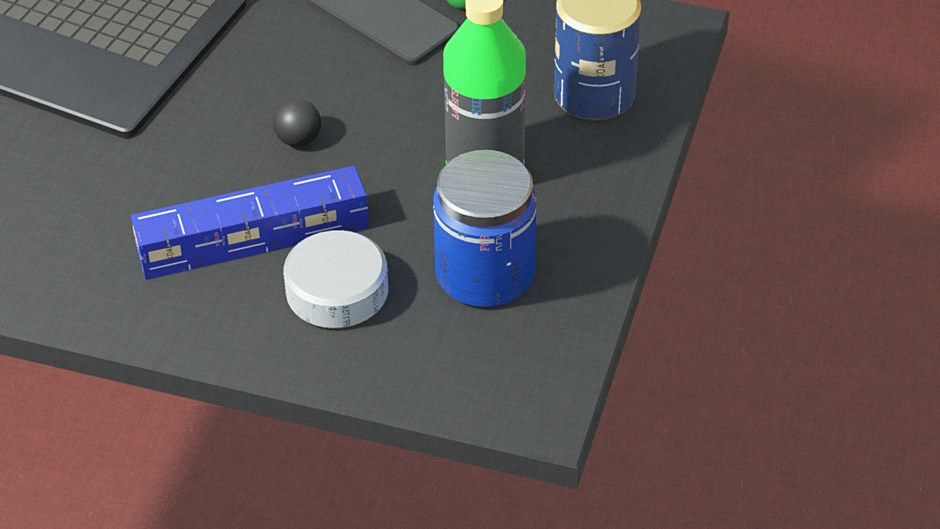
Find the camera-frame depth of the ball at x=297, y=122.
1.83 meters
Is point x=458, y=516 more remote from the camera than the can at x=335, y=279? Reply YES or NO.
YES
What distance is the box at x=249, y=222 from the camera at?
1.74 meters
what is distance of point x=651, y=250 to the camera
1.78 meters
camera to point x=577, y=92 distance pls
1.85 meters
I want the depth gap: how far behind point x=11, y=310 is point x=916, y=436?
1.10 meters
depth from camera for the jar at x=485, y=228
1.66 meters
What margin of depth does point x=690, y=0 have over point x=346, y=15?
1.49 meters
